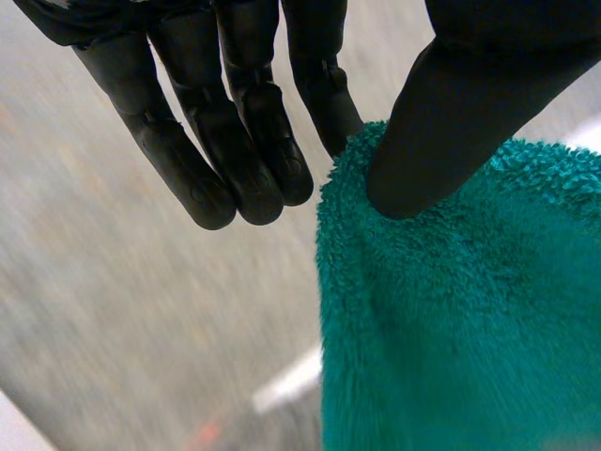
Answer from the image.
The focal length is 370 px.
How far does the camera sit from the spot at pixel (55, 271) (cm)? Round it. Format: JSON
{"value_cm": 54}
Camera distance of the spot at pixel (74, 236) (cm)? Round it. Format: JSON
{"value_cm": 54}
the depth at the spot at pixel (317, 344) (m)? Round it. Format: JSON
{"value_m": 0.66}
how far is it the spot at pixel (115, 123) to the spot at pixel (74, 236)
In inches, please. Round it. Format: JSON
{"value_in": 7}
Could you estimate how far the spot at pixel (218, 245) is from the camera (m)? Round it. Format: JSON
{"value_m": 0.61}
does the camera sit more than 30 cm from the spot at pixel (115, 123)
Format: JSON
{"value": true}
